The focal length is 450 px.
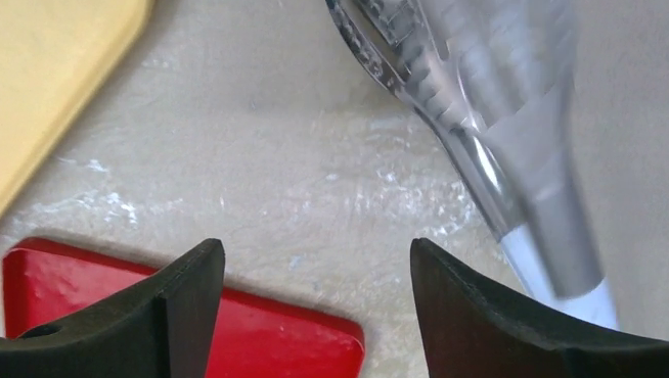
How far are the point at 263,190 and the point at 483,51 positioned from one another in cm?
11.5

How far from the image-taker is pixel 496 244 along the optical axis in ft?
0.735

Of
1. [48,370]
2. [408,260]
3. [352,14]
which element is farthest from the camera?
[408,260]

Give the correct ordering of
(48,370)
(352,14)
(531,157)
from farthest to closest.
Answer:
(531,157) > (352,14) > (48,370)

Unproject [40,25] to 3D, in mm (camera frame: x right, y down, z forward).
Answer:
(-123, -69, 183)

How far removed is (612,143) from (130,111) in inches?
8.57

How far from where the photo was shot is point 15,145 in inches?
8.08

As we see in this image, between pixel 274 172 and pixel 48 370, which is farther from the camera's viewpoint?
pixel 274 172

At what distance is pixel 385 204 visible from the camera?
8.52 inches

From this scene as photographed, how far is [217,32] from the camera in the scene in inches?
7.29

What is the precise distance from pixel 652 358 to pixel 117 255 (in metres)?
0.240

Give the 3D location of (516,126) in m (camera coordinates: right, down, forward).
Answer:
(0.080, -0.028, 0.199)

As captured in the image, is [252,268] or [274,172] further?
[252,268]

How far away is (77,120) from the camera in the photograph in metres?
0.202

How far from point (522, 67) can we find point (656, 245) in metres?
0.118

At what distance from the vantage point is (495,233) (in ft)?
0.726

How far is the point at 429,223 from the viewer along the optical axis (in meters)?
0.220

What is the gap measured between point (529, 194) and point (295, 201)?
0.112m

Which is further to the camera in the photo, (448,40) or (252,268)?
(252,268)

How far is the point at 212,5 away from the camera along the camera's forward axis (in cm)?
18.1

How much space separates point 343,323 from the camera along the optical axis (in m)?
0.243

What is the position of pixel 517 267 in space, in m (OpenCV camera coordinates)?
(0.093, 0.040, 0.229)

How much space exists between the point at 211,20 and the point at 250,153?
5.9cm
